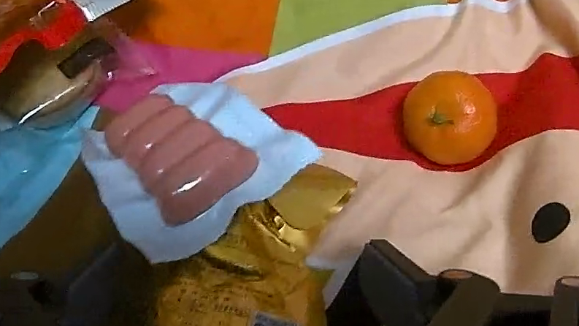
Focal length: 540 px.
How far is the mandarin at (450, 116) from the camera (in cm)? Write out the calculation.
True size ≈ 3.5 cm
Edges: (450, 71), (450, 165)
Size in the image = 165 − 71 = 94 px
Distance = focal length × true size / size in the image = 540 × 3.5 / 94 = 20.1 cm
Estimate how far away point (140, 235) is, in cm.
15.8
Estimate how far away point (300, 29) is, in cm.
23.7
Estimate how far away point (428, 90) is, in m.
0.194
